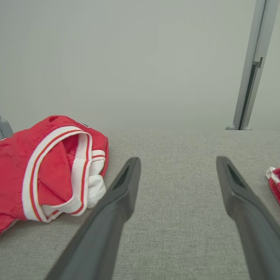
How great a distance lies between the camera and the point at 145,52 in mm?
678

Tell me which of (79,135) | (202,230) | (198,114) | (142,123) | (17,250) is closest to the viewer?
(202,230)

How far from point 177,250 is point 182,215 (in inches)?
1.76

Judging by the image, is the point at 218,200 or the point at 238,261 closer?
the point at 238,261

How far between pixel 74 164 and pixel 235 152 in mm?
275

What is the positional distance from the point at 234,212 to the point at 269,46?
0.715 meters

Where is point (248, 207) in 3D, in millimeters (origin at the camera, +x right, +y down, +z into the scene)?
(40, 26, 64)

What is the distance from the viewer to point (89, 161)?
27.4 centimetres

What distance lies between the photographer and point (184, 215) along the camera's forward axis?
0.230 m

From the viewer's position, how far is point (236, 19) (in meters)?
0.567

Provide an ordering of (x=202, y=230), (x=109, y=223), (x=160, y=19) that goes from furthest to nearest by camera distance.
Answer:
(x=160, y=19) → (x=202, y=230) → (x=109, y=223)

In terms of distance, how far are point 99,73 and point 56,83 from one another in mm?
174

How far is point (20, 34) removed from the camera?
735mm

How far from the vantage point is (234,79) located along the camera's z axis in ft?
2.146

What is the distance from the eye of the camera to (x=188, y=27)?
2.008ft

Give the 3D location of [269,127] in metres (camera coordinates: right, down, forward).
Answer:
(0.532, -0.054, 0.698)

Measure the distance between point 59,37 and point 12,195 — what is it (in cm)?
63.1

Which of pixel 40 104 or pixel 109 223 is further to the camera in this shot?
pixel 40 104

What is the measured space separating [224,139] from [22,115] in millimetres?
841

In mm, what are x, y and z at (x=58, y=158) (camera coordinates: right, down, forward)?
(-102, 25, 269)

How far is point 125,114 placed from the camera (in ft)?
2.666

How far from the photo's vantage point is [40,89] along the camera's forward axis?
0.826 m
